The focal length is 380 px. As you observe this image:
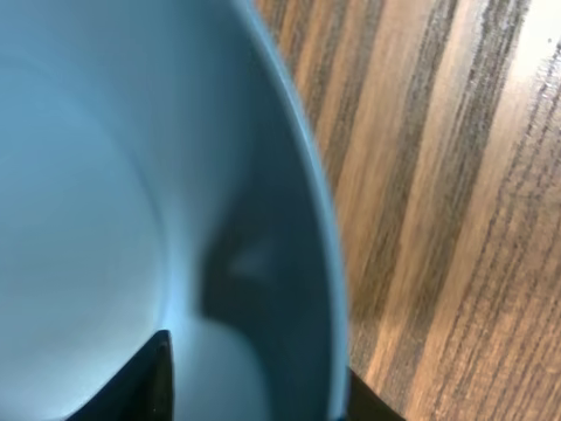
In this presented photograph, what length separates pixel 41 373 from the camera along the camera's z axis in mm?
113

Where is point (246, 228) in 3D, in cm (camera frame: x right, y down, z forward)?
(-1.0, 0.5, 10.2)

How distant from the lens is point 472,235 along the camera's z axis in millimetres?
102

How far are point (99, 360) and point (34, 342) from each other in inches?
0.87

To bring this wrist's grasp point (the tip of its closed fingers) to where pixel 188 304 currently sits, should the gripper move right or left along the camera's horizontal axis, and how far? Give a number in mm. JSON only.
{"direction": "left", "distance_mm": 18}

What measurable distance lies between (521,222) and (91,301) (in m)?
0.121

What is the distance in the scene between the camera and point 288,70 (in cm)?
9.6

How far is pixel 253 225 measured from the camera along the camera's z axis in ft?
0.333

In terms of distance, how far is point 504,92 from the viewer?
0.096 m

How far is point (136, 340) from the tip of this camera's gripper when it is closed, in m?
0.038

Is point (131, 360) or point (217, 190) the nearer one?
point (131, 360)

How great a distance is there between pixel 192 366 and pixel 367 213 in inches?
2.68

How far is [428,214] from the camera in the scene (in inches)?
4.00

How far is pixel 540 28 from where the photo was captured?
0.093m

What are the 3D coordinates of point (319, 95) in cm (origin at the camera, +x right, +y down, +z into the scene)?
(1.0, -2.9, 9.7)

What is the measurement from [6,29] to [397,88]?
10.5 centimetres

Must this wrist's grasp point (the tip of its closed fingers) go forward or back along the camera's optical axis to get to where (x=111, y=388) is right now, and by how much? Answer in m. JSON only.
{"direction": "back", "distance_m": 0.034}

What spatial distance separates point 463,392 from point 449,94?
0.081 meters

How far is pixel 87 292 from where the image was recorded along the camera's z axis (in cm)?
10.9

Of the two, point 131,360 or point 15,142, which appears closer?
point 131,360

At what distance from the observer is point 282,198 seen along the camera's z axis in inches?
3.92

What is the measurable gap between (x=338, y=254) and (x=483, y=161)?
0.139ft

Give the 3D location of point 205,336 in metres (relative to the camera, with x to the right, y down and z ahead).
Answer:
(-0.023, 0.037, 0.111)

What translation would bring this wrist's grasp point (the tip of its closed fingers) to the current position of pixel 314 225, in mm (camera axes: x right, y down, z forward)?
(18, -31, 7)
